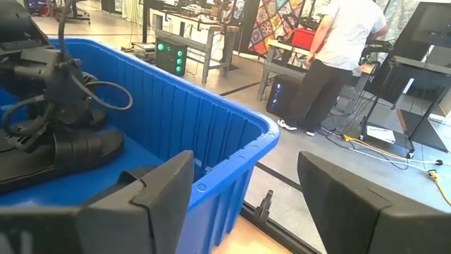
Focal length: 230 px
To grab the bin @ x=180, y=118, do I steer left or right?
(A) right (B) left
(B)
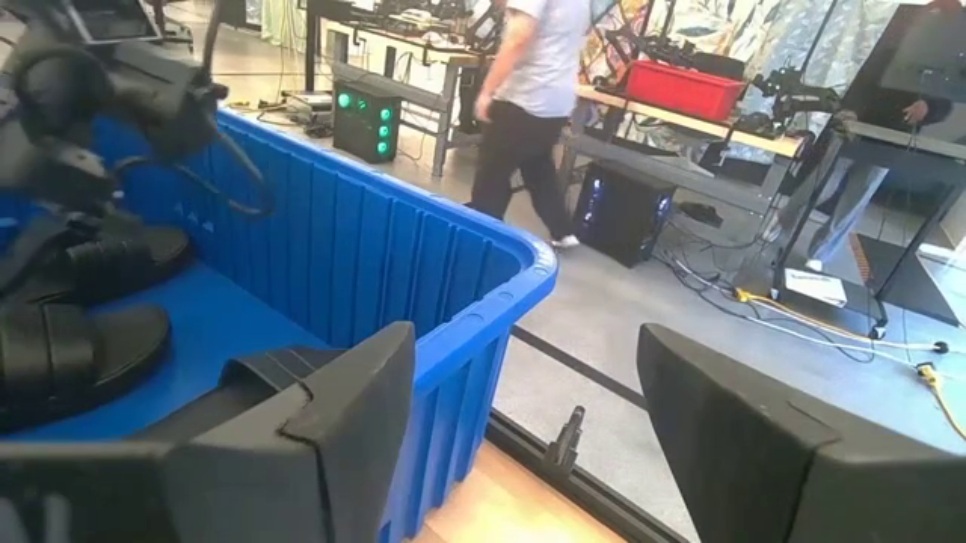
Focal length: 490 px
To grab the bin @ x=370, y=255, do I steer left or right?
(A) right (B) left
(B)
